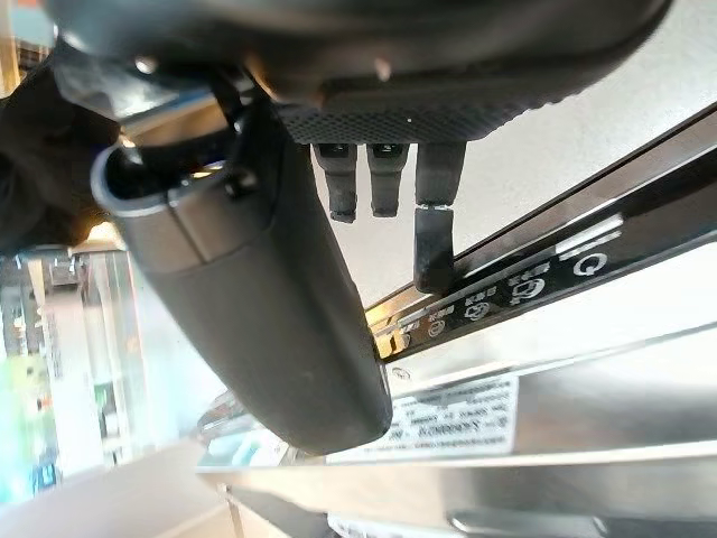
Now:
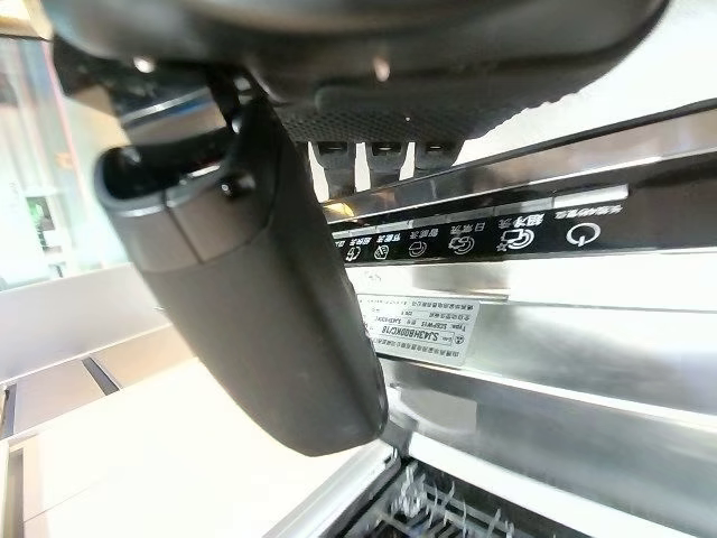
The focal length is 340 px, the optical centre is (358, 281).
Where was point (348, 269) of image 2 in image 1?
hidden
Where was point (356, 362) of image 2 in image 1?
on the gripper
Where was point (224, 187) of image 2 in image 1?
on the gripper
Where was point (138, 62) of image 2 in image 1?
on the gripper
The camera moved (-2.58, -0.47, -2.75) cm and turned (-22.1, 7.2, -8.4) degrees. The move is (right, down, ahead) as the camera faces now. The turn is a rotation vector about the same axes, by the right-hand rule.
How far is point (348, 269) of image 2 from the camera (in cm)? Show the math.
In image 1: hidden, so can't triangulate
Depth by eye ≈ 16.2 cm
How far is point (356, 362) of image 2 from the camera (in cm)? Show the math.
In image 1: it moves with the camera, so can't triangulate
Depth by eye ≈ 8.1 cm
